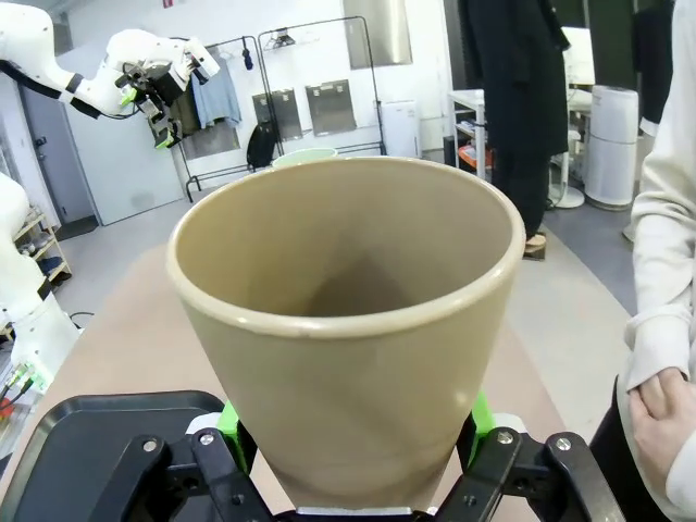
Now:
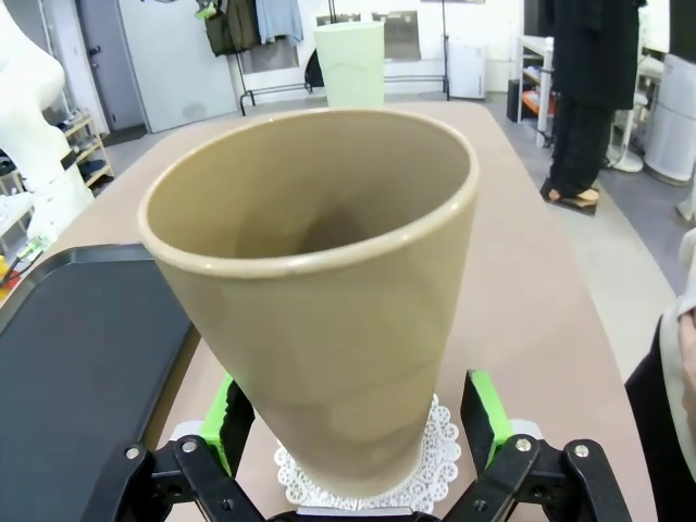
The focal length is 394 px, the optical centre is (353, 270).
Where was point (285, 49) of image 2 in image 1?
[225, 132]
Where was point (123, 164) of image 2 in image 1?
[80, 260]
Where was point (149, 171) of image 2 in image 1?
[128, 303]
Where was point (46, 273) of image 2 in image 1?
[55, 421]
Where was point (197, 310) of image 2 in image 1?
on the gripper
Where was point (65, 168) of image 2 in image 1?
[43, 298]
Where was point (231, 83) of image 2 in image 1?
[175, 169]
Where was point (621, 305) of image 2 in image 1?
[583, 340]
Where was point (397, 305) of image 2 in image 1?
moved
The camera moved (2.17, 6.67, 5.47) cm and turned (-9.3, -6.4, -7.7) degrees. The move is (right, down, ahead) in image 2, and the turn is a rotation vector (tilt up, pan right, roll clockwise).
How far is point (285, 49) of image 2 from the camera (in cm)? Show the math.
Match in image 1: (225, 132)
Lens distortion: too large to triangulate
Depth ≈ 338.7 cm
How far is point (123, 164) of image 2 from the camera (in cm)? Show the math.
Match in image 1: (80, 260)
Lens distortion: too large to triangulate
Depth ≈ 314.0 cm
